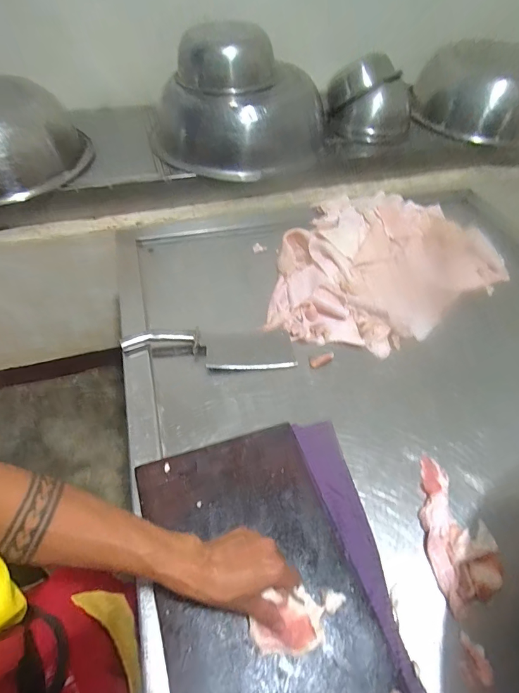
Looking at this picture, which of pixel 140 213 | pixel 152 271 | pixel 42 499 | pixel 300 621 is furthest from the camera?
pixel 140 213

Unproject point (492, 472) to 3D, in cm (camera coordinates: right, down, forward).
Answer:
(38.8, 21.1, 62.9)

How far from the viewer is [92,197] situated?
4.012 feet

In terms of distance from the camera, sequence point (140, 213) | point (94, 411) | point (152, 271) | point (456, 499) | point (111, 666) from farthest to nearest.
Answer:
point (94, 411) > point (140, 213) > point (152, 271) > point (456, 499) > point (111, 666)

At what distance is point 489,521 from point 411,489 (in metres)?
0.122

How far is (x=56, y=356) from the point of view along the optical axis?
1.624 metres

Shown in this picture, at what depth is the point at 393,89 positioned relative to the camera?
4.690ft

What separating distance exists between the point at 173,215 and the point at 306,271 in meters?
0.641

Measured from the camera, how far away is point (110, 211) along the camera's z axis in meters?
1.258

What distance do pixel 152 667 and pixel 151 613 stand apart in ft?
0.173

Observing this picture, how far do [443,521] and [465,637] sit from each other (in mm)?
132

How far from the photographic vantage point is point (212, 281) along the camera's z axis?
3.327 ft

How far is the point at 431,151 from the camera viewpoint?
1434mm

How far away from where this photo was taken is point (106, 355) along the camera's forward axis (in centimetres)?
165.0

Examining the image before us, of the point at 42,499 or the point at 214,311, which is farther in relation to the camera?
the point at 214,311

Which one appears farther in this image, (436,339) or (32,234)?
(32,234)

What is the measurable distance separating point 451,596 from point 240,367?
47.3 centimetres

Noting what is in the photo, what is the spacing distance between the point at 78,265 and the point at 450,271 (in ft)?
4.003

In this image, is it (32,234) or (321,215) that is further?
(32,234)

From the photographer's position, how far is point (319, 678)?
426 millimetres

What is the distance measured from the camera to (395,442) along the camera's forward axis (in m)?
0.654

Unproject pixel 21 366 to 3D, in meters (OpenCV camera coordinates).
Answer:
(-1.011, 0.085, 1.602)

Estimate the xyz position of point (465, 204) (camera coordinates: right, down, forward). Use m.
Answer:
(0.652, -0.450, 1.191)
